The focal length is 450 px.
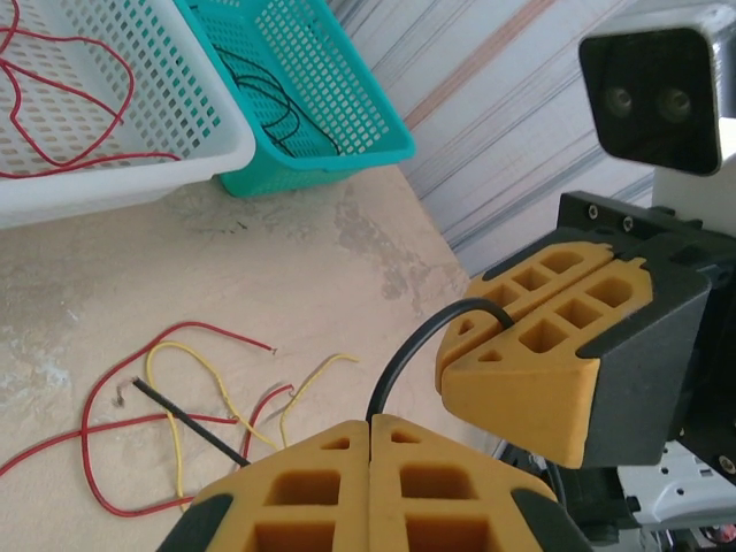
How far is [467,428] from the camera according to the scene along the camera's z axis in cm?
54.6

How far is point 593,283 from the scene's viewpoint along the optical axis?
0.414 ft

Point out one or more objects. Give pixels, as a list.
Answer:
- black cable [397,355]

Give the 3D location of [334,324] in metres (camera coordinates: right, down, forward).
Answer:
(-0.031, 0.055, 0.478)

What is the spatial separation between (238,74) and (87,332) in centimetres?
38.7

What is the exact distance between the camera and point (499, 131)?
0.713 meters

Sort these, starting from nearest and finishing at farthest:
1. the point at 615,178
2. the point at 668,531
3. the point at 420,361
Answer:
1. the point at 668,531
2. the point at 420,361
3. the point at 615,178

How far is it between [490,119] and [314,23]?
307 mm

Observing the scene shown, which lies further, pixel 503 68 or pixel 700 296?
pixel 503 68

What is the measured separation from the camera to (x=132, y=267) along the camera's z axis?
358mm

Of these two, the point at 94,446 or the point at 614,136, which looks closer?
the point at 614,136

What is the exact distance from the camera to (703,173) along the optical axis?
0.122m

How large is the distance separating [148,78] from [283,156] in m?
0.139

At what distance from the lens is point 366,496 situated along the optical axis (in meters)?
0.062

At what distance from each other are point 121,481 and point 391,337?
1.033 ft

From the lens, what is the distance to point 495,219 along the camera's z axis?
75.4 cm

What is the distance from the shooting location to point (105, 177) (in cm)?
26.0

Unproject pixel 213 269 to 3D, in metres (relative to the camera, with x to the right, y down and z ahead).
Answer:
(-0.137, -0.003, 0.409)
